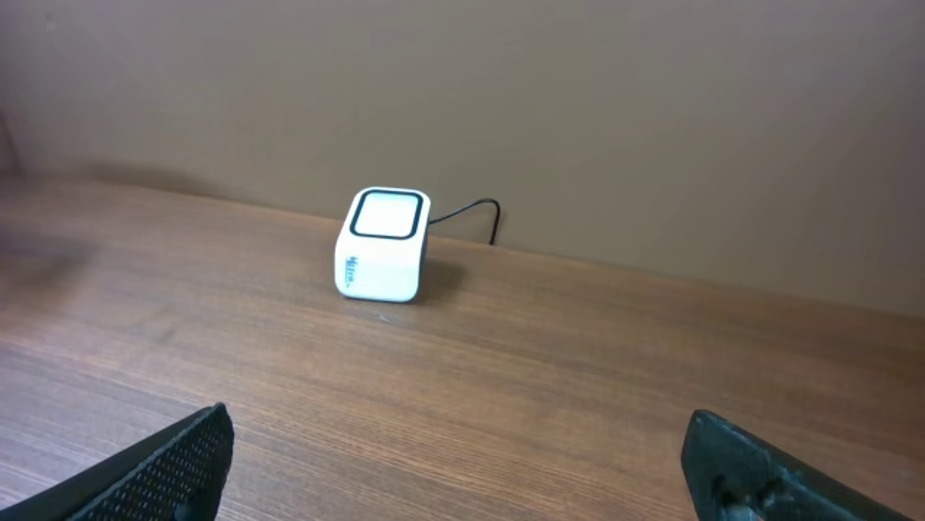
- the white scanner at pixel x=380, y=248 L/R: left
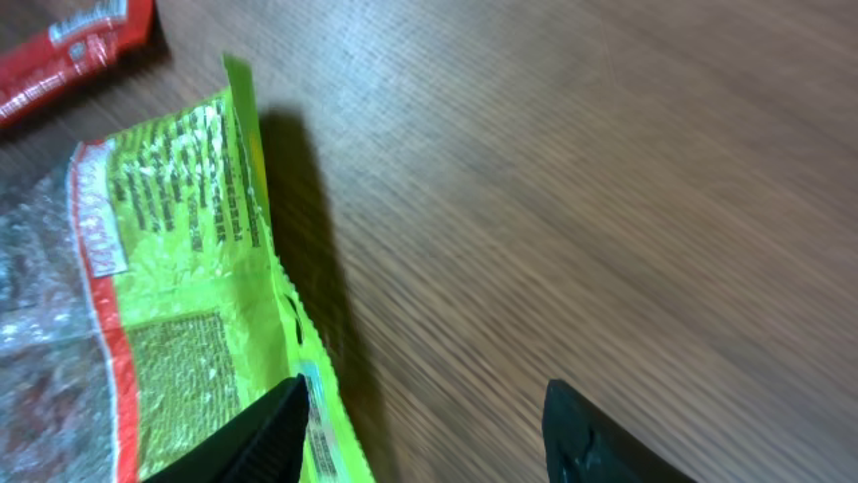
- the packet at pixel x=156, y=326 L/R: left
